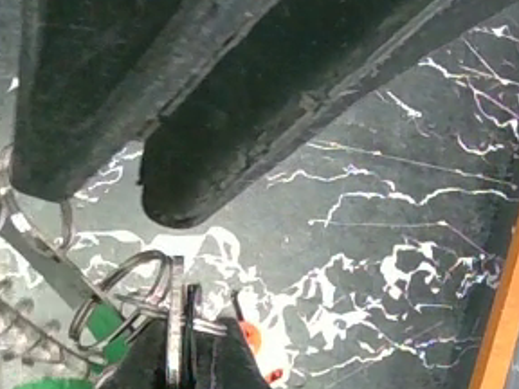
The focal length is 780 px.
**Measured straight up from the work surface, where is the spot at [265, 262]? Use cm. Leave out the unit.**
0.0

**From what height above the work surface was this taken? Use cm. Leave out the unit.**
34.0

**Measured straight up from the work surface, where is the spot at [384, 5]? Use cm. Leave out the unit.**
24.7

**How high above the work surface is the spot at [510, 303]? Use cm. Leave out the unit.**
2.2

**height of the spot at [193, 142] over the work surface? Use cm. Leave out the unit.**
21.5

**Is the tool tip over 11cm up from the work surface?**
yes

